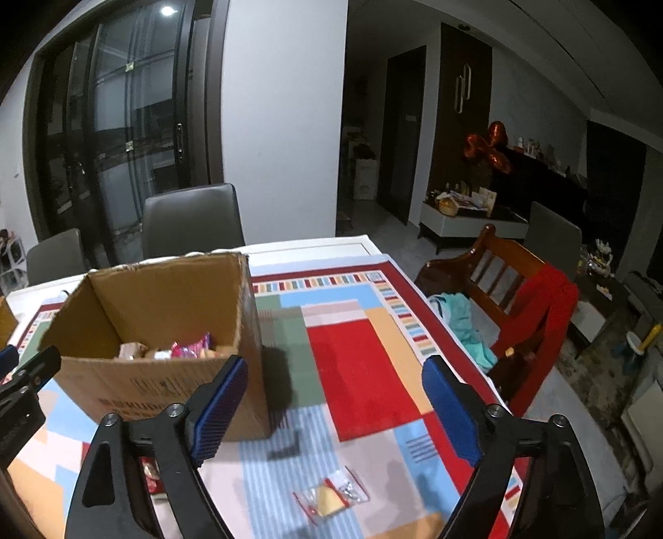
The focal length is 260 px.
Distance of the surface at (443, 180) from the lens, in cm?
216.5 cm
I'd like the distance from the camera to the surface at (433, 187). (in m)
2.202 m
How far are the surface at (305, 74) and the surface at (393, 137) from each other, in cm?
220.9 cm
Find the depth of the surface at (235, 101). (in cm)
89.8 cm
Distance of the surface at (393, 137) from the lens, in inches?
108.1 in
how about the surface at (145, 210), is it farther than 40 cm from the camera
Yes
